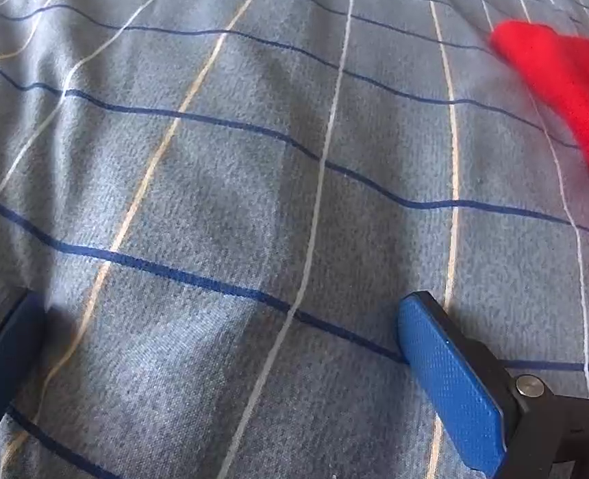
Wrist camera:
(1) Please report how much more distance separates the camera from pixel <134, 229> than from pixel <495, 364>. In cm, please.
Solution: 2.0
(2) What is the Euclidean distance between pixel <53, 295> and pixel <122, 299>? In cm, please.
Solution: 1.8
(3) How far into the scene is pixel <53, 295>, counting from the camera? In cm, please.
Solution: 8.7
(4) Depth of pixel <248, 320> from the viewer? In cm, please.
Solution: 9.1
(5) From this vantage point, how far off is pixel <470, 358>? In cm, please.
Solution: 8.0
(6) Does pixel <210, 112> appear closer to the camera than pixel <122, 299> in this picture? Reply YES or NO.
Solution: NO
